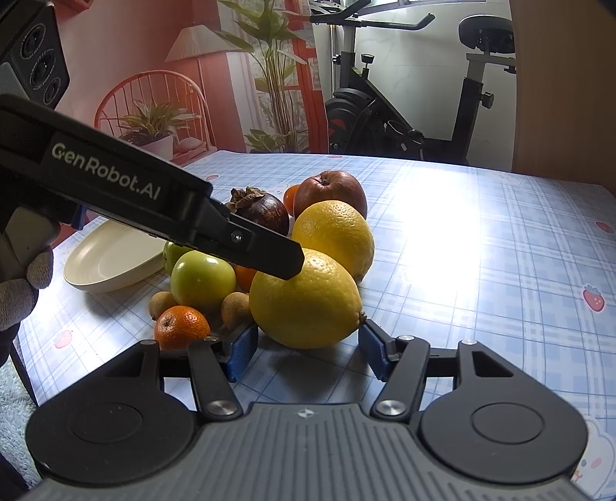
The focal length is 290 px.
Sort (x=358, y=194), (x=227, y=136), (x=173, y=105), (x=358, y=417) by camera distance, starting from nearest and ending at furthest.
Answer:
(x=358, y=417)
(x=358, y=194)
(x=173, y=105)
(x=227, y=136)

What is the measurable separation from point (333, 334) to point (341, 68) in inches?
50.05

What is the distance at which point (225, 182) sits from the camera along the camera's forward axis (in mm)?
468

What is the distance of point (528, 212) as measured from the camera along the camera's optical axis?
261 millimetres

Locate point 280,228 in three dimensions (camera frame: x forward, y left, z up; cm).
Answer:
(23.3, 2.0, 2.2)

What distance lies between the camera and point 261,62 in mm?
902

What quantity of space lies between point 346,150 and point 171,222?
1.287 metres

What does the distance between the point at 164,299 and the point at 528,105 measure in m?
0.634

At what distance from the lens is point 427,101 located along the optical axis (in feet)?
3.615

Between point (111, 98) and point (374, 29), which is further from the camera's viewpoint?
point (374, 29)

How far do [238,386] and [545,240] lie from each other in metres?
0.303

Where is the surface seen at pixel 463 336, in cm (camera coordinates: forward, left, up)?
(16.0, -10.2, -5.1)

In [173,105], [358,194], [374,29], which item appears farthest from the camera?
[374,29]

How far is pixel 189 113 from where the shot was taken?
85.0cm

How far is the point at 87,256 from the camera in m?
0.287

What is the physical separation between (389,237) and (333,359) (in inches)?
5.56

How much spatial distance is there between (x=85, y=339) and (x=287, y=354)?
19.3 cm

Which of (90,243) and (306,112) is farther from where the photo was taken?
(306,112)

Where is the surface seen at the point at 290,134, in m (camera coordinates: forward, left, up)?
(1.108, 0.056, 0.495)

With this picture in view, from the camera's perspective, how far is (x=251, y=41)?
841 mm

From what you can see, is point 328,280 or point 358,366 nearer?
point 328,280

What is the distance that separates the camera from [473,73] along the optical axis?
64.9cm

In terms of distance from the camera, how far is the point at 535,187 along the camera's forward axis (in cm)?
31.2
